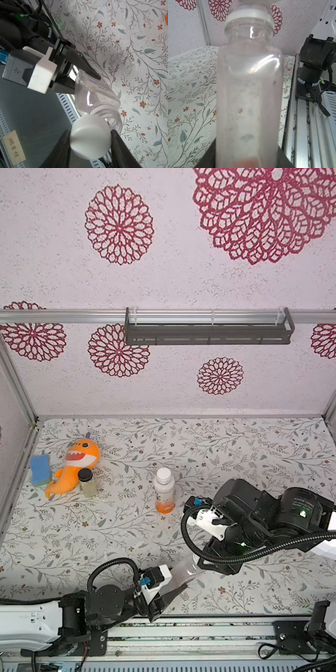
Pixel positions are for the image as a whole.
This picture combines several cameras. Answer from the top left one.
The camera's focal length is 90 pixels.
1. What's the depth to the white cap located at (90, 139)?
roughly 8 cm
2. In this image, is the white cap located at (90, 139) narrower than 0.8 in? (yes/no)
no
